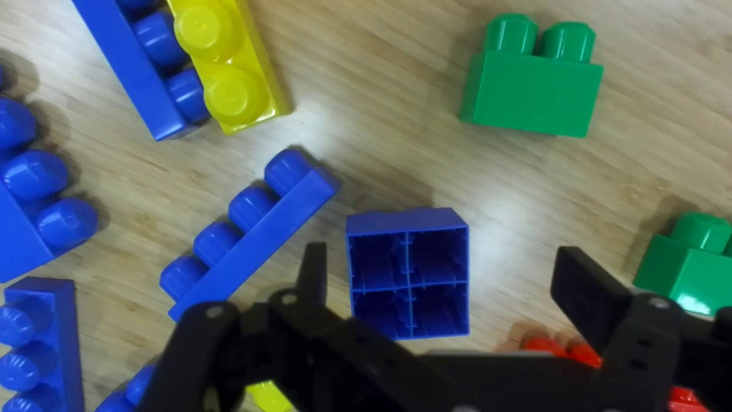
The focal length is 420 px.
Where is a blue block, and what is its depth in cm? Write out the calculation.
Location: (202, 278)
Edge pixels: (175, 301), (313, 166)
Apparent size = √((313 - 175)² + (301 - 166)²) = 193 px
Actual size ≈ 12.1 cm
Distance from the camera = focal length × actual size / apparent size = 420 × 12.1 / 193 = 26.3 cm
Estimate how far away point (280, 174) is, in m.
0.24
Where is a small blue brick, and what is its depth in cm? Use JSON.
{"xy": [42, 365], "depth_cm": 26.7}
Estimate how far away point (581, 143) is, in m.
0.26
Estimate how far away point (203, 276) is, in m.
0.25
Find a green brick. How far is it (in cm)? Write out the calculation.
Location: (529, 92)
Edge pixels: (470, 65), (599, 83)
Apparent size = √((599 - 470)² + (83 - 65)²) = 130 px
Actual size ≈ 6.8 cm
Distance from the camera = focal length × actual size / apparent size = 420 × 6.8 / 130 = 22.0 cm
